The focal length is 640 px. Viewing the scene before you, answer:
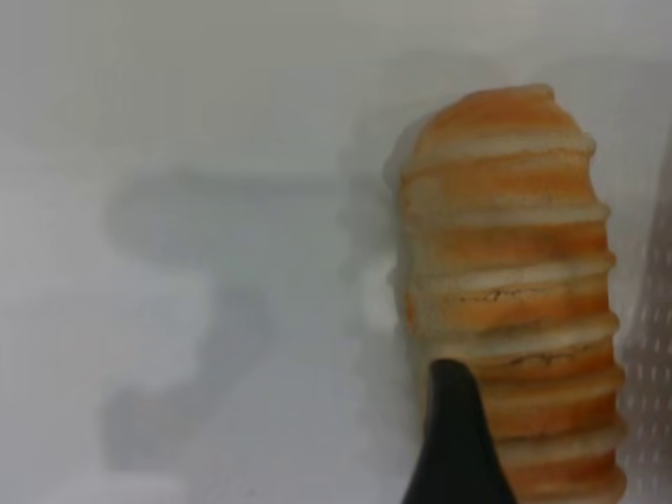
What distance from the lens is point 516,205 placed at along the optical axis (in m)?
0.146

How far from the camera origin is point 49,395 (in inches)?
6.12

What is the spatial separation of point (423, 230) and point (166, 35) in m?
0.084

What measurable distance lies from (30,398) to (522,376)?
11.5cm

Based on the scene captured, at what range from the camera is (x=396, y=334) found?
0.168 meters

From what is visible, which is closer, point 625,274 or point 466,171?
point 466,171

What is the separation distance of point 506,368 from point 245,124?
0.294 feet

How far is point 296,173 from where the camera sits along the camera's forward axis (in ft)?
0.555

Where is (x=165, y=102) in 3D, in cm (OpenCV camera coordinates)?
(-4.6, -4.1, 16.7)

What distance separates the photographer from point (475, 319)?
5.76 inches

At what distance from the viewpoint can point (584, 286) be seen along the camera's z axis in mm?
149

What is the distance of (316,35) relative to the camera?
0.174 m

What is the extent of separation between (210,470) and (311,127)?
0.299 feet

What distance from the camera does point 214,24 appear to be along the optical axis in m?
0.170

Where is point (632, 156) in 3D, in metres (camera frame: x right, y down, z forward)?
(0.081, -0.029, 0.183)

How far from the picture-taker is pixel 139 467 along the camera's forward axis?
0.156 m

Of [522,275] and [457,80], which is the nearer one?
[522,275]

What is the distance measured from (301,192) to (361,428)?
6.3 cm

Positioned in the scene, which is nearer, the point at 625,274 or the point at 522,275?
the point at 522,275

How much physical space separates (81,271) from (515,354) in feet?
0.346

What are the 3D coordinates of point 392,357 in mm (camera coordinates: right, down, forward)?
(13, 26, 167)
